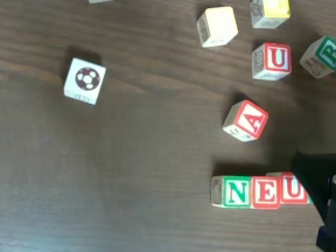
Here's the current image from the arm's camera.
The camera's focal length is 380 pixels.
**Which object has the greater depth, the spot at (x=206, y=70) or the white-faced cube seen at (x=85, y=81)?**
the spot at (x=206, y=70)

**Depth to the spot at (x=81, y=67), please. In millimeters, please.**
339 millimeters

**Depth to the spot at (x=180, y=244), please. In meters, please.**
0.367 meters

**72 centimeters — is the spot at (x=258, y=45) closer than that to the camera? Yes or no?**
yes

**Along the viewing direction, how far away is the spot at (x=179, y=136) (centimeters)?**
38.3 centimeters

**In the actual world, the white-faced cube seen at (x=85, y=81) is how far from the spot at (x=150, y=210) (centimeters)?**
13.6 centimeters

